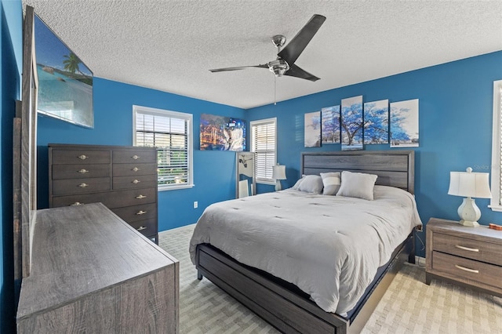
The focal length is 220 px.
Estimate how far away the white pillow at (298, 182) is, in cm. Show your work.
Edge pixels: (305, 175), (293, 189)
Actual span ≈ 32.3 cm
Span in pixels = √((305 - 293)² + (189 - 175)²) = 18 px
Distance = focal length × actual span / span in pixels = 220 × 32.3 / 18 = 394.8 cm
